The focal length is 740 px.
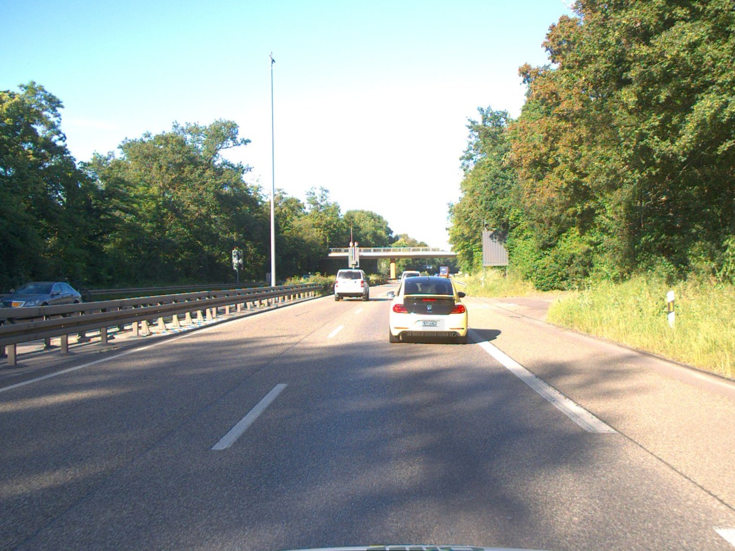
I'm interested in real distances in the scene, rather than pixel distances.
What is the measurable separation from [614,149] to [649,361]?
7501 mm

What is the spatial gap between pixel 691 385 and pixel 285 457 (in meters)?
6.88

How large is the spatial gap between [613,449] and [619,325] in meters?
11.3

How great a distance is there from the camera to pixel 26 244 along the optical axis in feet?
145

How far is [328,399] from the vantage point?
30.8 ft

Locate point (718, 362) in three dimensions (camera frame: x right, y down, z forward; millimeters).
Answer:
(5596, 1331, 11695)

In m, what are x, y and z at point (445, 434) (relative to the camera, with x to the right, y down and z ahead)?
(0.76, 1.48, 7.24)

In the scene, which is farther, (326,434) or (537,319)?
(537,319)

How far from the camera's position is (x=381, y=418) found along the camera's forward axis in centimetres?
816

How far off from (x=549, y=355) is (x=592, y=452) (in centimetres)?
818

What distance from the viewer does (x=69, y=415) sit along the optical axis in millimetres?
8217

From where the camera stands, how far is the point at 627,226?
28.4 metres

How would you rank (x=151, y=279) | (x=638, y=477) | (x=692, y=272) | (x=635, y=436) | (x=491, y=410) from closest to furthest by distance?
(x=638, y=477) < (x=635, y=436) < (x=491, y=410) < (x=692, y=272) < (x=151, y=279)

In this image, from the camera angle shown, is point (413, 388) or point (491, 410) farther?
point (413, 388)

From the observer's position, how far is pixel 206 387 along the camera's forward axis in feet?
33.5

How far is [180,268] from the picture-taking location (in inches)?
3041

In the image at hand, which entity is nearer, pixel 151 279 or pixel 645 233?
pixel 645 233

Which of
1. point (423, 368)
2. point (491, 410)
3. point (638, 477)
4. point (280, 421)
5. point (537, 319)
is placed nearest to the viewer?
point (638, 477)

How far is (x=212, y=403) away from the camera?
901 centimetres

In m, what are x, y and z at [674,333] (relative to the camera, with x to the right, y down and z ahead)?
(5.96, 1.06, 14.25)

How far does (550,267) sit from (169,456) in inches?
1548

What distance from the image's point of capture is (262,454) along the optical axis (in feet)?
21.2

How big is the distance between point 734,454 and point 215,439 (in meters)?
4.71
